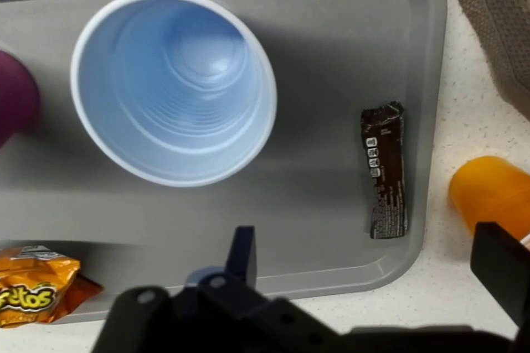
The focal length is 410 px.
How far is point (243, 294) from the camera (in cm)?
11.1
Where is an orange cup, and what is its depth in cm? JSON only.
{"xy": [512, 193], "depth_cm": 29.8}
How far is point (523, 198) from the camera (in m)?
0.29
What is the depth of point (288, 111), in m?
0.32
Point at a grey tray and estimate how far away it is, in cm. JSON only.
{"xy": [152, 221], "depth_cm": 36.7}
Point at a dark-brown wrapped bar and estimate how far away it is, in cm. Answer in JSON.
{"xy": [387, 172], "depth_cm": 32.8}
